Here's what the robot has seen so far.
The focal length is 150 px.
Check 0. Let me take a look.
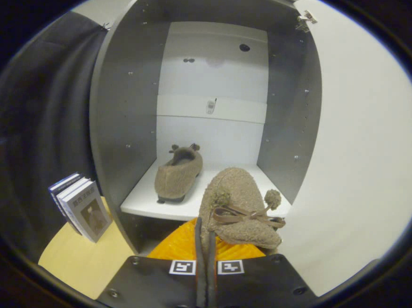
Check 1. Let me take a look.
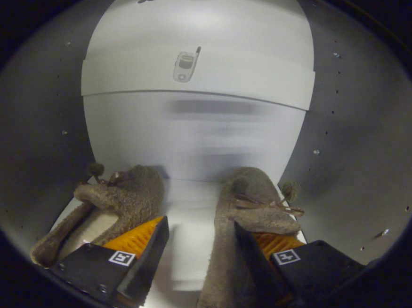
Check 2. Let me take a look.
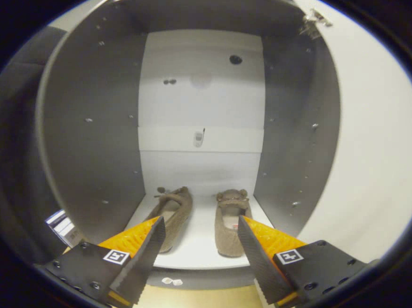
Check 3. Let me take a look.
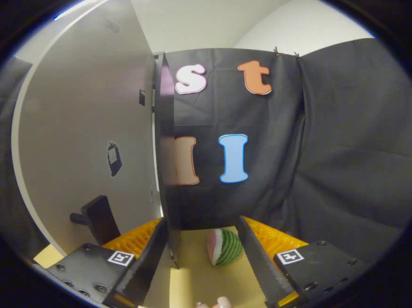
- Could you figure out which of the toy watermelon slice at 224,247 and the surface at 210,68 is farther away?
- The surface at 210,68 is more distant.
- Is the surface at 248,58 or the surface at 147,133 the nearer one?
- The surface at 147,133 is closer.
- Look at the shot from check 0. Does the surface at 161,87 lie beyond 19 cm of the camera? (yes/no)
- yes
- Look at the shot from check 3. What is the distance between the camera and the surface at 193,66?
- The surface at 193,66 sits about 78.3 cm away.
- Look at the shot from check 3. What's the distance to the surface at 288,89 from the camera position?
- Maybe 73.2 cm.
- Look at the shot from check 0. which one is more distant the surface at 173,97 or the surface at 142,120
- The surface at 173,97 is further away.
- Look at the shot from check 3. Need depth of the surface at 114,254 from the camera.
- 6.1 cm.
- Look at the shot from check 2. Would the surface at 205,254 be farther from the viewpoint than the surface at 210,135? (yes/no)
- no
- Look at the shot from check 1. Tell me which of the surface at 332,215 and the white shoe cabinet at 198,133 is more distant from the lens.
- the white shoe cabinet at 198,133
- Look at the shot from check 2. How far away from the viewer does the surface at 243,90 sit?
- The surface at 243,90 sits about 38.3 cm away.
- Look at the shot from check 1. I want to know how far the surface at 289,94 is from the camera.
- 17.1 cm from the camera.
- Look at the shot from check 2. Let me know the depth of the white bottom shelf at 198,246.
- It's roughly 24.7 cm from the lens.
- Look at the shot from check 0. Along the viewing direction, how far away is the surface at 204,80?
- Roughly 42.7 cm.
